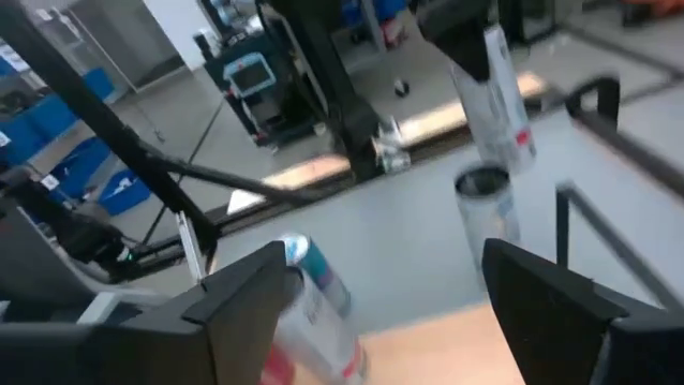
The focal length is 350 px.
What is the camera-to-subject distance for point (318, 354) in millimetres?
303

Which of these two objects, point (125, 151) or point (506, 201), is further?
point (125, 151)

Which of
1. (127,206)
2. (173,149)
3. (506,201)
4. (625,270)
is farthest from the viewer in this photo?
(173,149)

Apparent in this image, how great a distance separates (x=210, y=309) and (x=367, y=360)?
351mm

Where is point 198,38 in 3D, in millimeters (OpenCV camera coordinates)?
(-1039, -1121, 2503)

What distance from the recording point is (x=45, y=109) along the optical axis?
3.144 metres

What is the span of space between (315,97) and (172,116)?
2820 millimetres

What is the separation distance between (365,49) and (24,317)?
9.004 ft

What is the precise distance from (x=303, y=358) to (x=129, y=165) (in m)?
0.492

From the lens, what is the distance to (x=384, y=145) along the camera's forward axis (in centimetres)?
68.0

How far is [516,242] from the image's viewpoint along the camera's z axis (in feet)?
1.226

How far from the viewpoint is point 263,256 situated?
0.290ft

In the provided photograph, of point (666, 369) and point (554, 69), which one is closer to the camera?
point (666, 369)

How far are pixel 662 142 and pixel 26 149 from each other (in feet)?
14.048

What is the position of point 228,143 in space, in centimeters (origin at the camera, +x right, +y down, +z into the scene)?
(-111.1, -48.4, 339.9)

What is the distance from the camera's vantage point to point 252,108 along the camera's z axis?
279.6 cm

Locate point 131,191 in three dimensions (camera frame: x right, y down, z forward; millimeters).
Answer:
(-1999, -9, 3260)

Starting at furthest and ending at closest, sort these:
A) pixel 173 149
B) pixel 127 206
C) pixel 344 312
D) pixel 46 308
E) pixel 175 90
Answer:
pixel 175 90, pixel 173 149, pixel 127 206, pixel 46 308, pixel 344 312

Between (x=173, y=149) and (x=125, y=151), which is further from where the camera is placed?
(x=173, y=149)

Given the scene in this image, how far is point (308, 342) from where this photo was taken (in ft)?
0.952

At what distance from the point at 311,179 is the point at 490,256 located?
67.0cm

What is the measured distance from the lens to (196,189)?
295.5 cm

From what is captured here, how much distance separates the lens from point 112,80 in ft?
14.417
